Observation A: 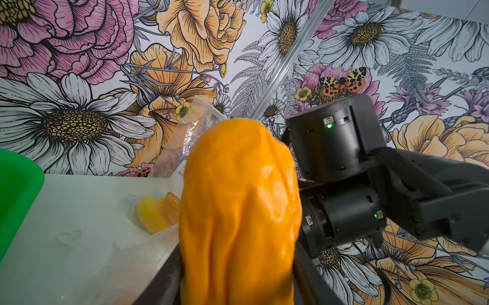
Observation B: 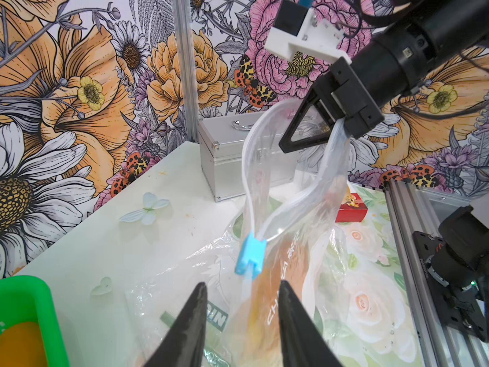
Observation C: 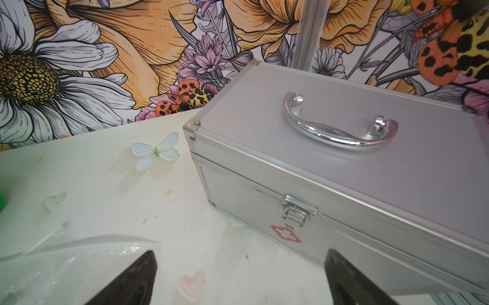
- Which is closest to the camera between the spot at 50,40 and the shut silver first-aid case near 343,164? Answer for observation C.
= shut silver first-aid case near 343,164
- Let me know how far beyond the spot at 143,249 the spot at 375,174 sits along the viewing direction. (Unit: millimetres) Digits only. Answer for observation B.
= 237
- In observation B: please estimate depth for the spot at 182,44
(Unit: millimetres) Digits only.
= 660
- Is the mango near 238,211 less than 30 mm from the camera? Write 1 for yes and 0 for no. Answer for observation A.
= 0
